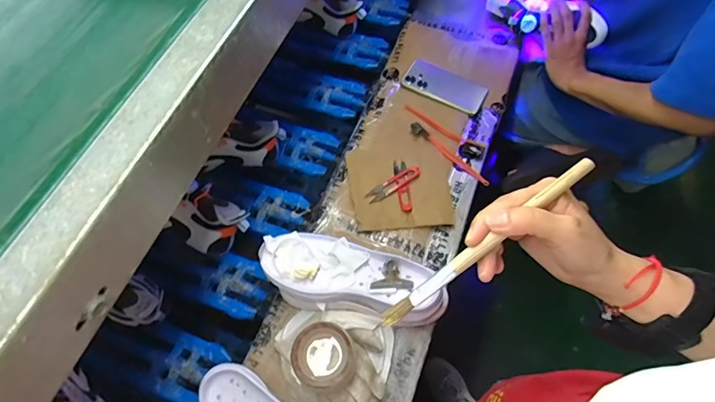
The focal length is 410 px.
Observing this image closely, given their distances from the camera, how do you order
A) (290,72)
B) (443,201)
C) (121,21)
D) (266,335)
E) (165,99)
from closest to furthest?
(165,99) < (121,21) < (266,335) < (443,201) < (290,72)

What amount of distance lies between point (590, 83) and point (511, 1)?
0.235 meters

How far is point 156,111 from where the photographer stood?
315mm

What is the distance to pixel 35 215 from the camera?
27.6cm

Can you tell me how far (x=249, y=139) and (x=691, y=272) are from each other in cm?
62.0

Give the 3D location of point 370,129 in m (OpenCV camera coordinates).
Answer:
(0.024, -0.132, 0.761)

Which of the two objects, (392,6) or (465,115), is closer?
(465,115)

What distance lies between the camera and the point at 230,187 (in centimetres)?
74.3

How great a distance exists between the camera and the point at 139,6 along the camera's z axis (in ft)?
1.214

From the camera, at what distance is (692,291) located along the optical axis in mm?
320

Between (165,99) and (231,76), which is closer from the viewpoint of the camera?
(165,99)

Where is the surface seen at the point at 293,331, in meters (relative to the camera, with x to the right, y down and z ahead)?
(-0.092, 0.187, 0.591)

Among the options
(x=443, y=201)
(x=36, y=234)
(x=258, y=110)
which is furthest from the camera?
(x=258, y=110)

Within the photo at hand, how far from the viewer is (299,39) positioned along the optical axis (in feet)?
2.911

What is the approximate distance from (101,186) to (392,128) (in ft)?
1.785

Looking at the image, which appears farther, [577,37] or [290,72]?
[290,72]

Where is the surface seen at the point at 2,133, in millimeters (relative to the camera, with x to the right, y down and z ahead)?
(-267, -50, 311)

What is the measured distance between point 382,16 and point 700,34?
597 mm

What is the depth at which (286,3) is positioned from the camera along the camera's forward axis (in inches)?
17.25

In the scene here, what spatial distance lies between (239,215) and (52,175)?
1.243 ft

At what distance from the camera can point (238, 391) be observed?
1.809 feet

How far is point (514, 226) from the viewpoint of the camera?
11.78 inches

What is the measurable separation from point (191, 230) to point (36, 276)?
1.356ft
